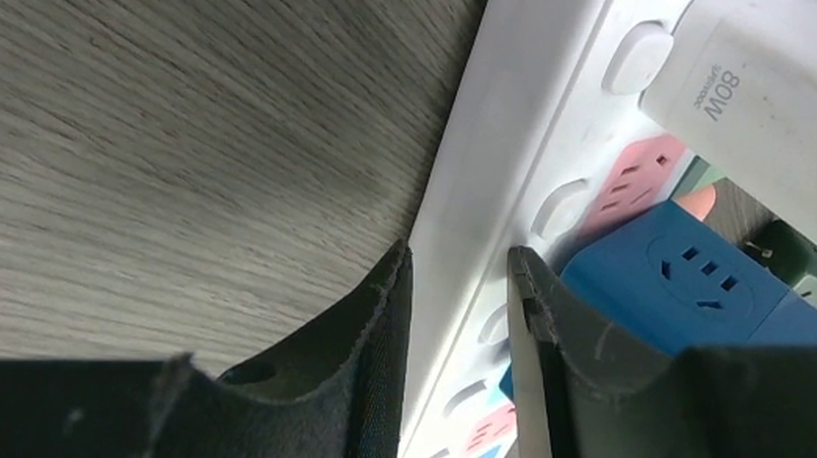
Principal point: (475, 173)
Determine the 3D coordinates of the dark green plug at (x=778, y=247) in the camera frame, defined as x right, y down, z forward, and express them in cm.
(19.5, 4.8, 39.4)
